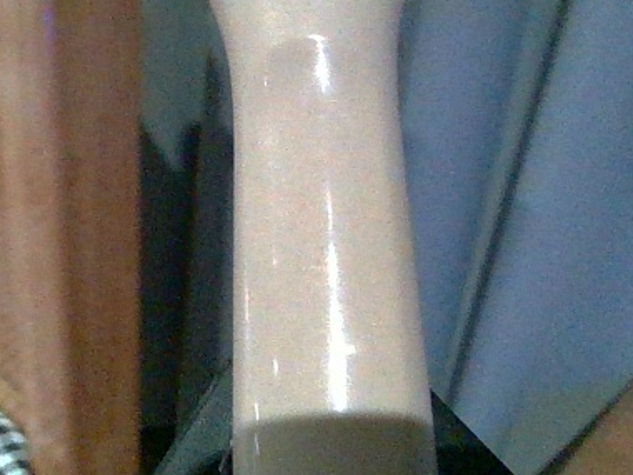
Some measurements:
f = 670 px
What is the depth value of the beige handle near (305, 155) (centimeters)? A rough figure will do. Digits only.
8
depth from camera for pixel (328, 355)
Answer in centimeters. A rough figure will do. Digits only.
7
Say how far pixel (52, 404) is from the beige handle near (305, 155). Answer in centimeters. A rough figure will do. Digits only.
39
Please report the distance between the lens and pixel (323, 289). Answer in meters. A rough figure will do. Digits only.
0.08
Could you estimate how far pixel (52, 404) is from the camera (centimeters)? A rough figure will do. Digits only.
41
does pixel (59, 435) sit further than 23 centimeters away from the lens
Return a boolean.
True
